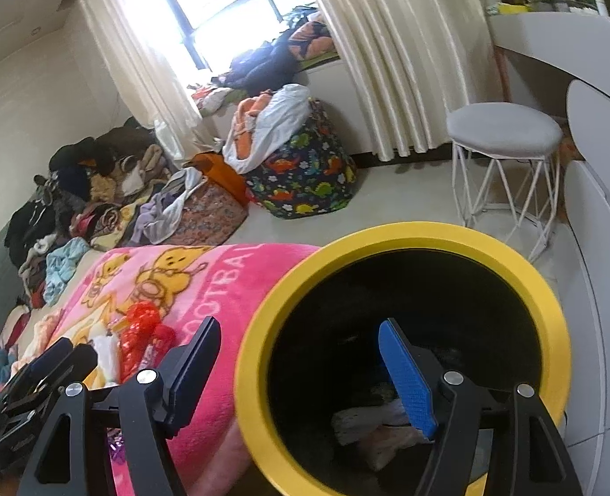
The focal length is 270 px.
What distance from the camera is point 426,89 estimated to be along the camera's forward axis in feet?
3.145

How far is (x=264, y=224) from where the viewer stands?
1.485 m

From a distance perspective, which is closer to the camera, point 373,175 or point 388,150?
point 388,150

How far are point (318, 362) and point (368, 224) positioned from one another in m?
0.926

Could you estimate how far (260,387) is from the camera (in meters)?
0.194

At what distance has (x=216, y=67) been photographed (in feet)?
5.884

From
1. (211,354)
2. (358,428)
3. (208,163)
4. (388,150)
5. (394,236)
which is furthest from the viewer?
(208,163)

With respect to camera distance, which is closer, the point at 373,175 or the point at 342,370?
the point at 342,370

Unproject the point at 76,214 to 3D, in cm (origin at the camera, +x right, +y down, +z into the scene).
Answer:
(-145.0, -21.9, 126.8)

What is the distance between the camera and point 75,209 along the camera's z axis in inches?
49.49

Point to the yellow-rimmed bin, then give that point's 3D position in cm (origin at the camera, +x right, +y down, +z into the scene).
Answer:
(413,238), at (10.8, -1.0, 25.7)

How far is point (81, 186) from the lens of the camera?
1.268 metres

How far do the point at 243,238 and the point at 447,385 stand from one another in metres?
1.462

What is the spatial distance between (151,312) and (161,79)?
166.8cm

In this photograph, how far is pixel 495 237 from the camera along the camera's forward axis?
80.2 cm

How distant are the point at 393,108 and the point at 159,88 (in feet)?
4.584

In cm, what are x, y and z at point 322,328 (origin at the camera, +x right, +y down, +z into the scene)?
(1.9, 8.7, 28.3)

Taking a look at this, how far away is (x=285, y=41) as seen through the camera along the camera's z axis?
1.129 metres
